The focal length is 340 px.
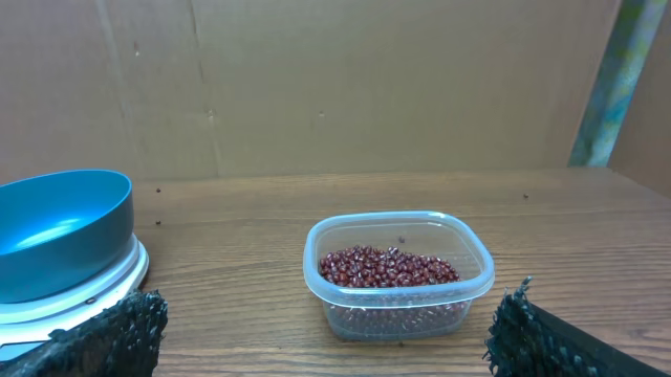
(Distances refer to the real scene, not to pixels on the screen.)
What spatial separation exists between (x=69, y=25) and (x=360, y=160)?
1.660ft

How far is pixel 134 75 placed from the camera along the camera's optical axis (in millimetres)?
549

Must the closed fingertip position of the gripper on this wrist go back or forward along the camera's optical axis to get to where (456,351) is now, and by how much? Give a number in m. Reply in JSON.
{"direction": "forward", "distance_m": 0.192}

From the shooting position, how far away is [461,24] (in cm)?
52.8

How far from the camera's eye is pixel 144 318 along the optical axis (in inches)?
3.33

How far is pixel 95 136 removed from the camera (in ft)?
1.94

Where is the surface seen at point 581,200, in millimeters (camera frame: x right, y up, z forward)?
(384, -21, 521)

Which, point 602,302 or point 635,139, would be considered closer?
point 602,302

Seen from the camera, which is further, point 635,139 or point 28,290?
point 635,139

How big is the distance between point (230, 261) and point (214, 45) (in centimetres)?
34.4

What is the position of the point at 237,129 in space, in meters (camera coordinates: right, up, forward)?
(-0.166, 0.100, 0.592)

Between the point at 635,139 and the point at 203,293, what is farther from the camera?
the point at 635,139

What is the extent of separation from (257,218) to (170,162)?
0.24m

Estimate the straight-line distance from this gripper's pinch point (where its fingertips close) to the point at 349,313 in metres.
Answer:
0.19

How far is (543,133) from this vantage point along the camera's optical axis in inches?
24.02

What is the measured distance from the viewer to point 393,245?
359 millimetres

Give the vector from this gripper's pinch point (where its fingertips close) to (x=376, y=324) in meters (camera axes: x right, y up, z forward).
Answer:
(0.036, -0.077, 0.183)

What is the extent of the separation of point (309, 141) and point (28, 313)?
42.9 centimetres

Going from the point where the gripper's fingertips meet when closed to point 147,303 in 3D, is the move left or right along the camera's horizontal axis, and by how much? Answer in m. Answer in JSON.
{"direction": "left", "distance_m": 0.047}

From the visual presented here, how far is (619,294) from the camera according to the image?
1.124 ft

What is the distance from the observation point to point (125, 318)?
7.8cm

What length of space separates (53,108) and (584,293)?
798 millimetres

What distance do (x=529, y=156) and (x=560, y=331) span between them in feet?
2.12

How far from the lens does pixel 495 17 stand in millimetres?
525

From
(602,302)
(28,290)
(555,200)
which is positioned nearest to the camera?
(28,290)

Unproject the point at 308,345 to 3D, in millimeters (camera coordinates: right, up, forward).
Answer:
(-21, -139, 297)

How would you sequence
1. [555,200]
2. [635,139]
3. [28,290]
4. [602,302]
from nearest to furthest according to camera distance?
[28,290] < [602,302] < [555,200] < [635,139]
